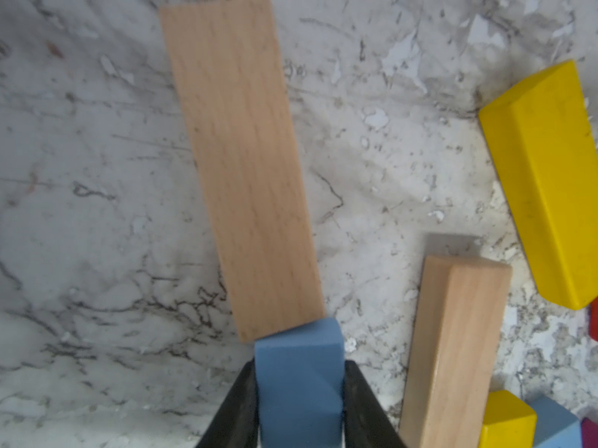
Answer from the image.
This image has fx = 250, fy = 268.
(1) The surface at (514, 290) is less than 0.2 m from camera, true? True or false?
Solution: true
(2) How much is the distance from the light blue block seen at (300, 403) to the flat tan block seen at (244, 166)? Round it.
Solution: 0.07 m
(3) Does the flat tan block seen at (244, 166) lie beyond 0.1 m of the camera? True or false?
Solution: false
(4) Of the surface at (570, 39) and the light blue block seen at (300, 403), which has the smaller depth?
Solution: the light blue block seen at (300, 403)
